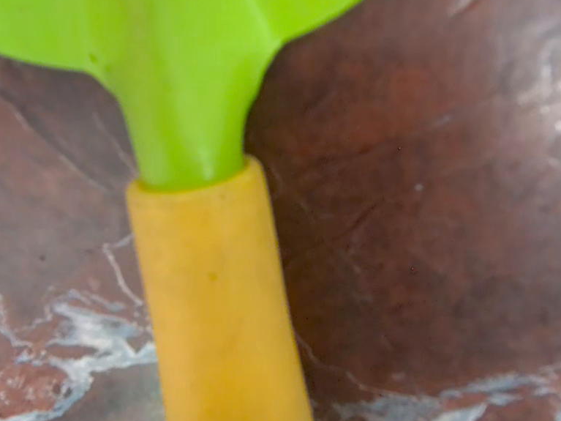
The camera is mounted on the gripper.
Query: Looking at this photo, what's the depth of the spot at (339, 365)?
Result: Roughly 8.7 centimeters from the viewpoint.
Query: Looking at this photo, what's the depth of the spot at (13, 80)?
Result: Roughly 6.7 centimeters from the viewpoint.
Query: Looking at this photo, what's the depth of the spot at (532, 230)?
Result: Roughly 6.8 centimeters from the viewpoint.
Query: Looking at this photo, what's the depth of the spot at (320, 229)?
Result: Roughly 7.3 centimeters from the viewpoint.
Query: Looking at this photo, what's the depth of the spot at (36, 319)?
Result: Roughly 9.2 centimeters from the viewpoint.
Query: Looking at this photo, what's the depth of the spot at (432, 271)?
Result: Roughly 7.4 centimeters from the viewpoint.
